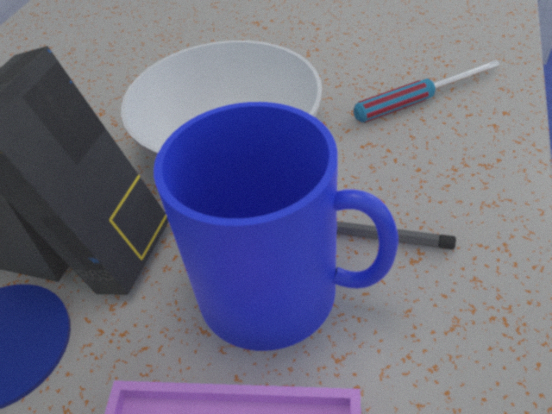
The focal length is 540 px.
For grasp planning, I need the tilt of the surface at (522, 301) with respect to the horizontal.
0 deg
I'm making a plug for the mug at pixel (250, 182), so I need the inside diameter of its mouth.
0.08 metres
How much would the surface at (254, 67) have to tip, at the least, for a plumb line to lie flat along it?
26 deg
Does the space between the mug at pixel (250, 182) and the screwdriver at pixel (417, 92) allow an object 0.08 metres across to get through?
Yes
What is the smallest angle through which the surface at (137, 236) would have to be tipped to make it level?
73 deg
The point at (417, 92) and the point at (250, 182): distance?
0.20 metres
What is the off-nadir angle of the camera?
44 deg
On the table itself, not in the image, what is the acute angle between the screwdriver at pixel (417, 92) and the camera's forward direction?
70 deg
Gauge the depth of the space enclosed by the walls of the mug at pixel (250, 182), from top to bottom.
0.11 metres
